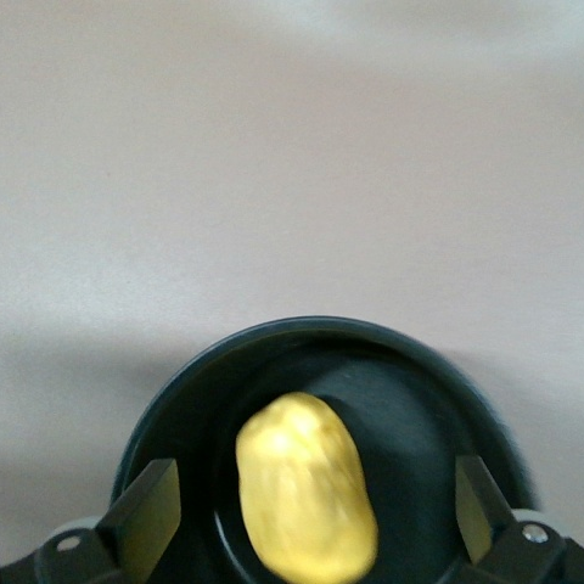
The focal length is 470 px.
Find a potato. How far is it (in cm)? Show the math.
Pixel: (305, 490)
Edge pixels: (241, 508), (364, 477)
Size in pixels = √((364 − 241)² + (508 − 477)²) = 127 px
Physical size ≈ 5.9 cm
Depth = focal length × physical size ÷ size in pixels = 470 × 5.9 ÷ 127 = 21.8 cm
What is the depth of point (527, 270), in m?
0.267
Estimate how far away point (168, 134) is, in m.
0.310
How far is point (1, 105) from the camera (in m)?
0.332
